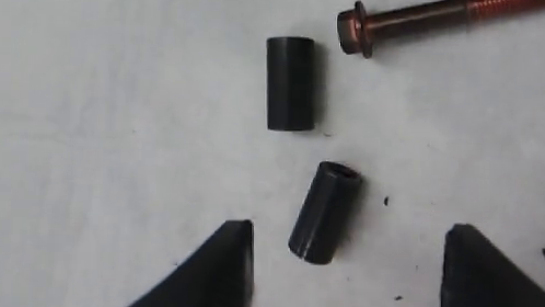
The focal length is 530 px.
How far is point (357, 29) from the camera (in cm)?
18.6
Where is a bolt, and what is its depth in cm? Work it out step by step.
Location: (361, 30)
Edge pixels: (338, 32), (532, 10)
Size in pixels = √((532 − 338)² + (32 − 10)²) = 195 px
Actual size ≈ 6.6 cm
Depth = focal length × actual size / size in pixels = 530 × 6.6 / 195 = 17.9 cm
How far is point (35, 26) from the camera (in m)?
0.241
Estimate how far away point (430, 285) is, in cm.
19.6
